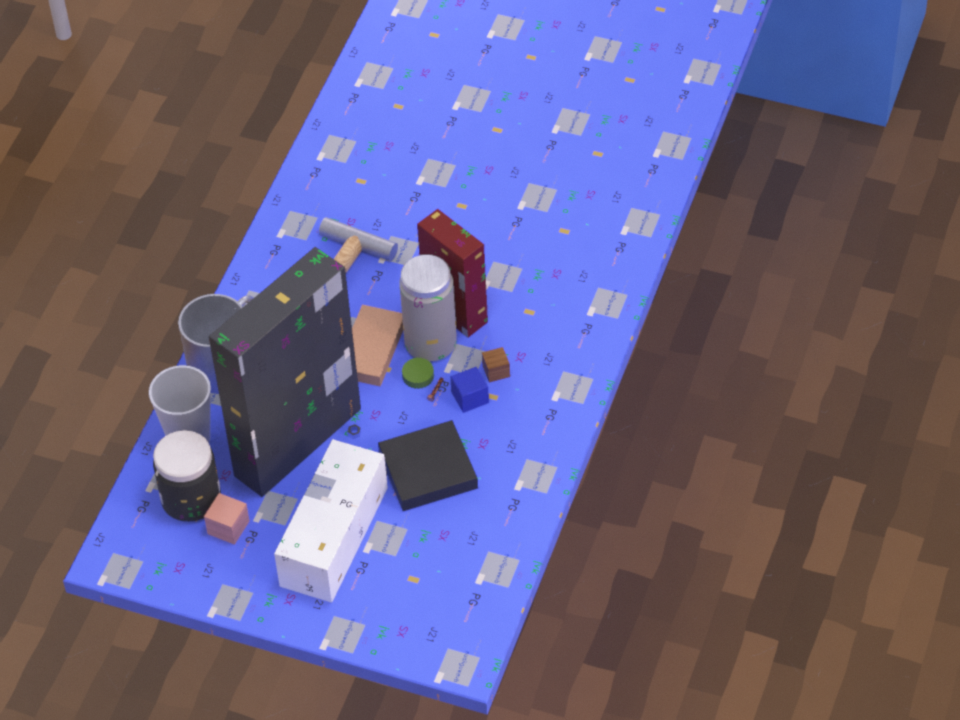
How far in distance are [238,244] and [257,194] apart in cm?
11.7

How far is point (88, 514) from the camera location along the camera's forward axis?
4292mm

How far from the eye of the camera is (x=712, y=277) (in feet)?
14.93

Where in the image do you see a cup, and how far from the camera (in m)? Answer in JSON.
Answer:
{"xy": [182, 400], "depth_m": 3.496}

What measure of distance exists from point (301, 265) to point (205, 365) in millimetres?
279

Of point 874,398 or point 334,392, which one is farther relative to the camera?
point 874,398

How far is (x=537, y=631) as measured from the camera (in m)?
4.13

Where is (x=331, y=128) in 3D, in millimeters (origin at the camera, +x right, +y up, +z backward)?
(-213, 332, -3843)

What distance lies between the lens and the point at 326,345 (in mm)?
3369

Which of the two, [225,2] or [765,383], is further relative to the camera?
[225,2]

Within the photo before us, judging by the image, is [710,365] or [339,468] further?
[710,365]

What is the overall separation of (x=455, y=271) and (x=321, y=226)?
276 millimetres

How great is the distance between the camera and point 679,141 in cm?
380.5

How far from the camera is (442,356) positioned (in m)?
3.57

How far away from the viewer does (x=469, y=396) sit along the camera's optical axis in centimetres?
350.1

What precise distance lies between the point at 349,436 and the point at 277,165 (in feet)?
4.34

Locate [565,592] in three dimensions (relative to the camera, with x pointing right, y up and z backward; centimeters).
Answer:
(13.3, -36.2, -417.2)

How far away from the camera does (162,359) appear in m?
4.48
